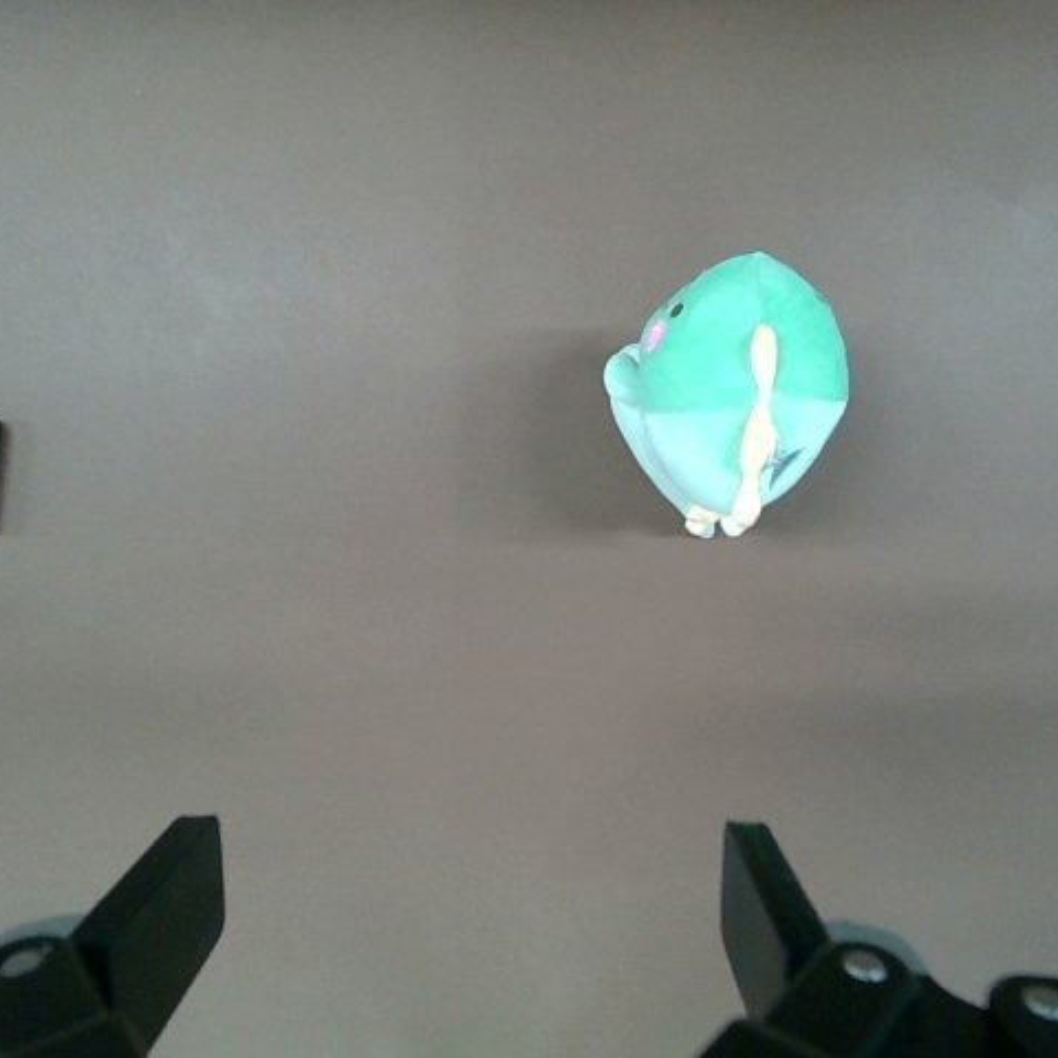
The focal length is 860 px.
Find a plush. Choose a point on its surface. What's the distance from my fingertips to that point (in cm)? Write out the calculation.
Where the fingertips would meet: pixel (480, 842), depth ≈ 16.4 cm
Plush: pixel (730, 395), depth ≈ 40.4 cm
Forward = object depth − fingertip depth = 40.4 − 16.4 = 24.0 cm
Right of the fingertips ≈ 10.2 cm
Down from the fingertips ≈ -12.4 cm
Straight-line distance = √(forward² + right² + down²) = √(24.0² + 10.2² + (-12.4)²) = 28.9 cm
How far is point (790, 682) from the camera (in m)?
0.60
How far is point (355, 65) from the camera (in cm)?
55.5
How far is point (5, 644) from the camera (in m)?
0.62
